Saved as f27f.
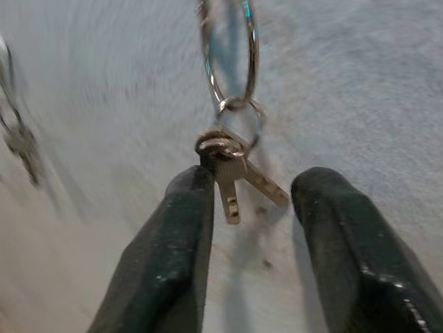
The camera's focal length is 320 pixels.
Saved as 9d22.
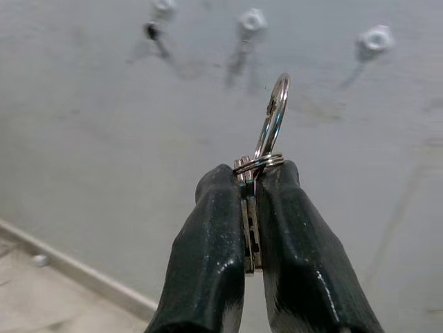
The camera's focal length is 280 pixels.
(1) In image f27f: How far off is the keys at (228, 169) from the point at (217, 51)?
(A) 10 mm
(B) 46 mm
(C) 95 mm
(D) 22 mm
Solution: B
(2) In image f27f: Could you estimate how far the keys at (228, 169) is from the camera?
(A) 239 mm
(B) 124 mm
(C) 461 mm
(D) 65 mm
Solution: B
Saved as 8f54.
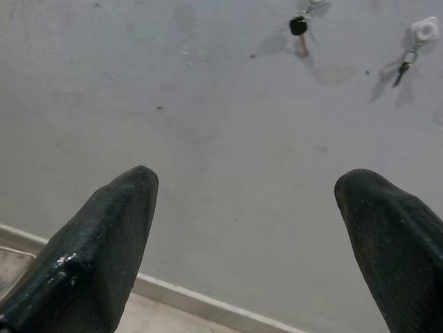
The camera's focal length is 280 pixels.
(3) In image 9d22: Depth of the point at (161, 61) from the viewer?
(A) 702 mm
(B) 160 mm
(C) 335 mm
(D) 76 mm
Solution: A
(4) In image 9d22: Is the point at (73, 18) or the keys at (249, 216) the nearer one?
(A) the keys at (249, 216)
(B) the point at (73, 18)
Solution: A
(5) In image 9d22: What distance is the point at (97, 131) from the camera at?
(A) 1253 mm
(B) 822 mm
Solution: B
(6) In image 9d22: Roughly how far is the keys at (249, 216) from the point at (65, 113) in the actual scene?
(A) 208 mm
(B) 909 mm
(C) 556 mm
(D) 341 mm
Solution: B
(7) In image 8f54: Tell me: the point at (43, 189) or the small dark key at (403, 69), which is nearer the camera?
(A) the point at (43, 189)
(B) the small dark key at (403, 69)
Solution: B
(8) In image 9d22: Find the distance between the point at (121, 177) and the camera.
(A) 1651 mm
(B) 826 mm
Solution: B
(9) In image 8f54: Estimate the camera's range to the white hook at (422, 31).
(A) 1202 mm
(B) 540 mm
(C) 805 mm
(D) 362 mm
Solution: B
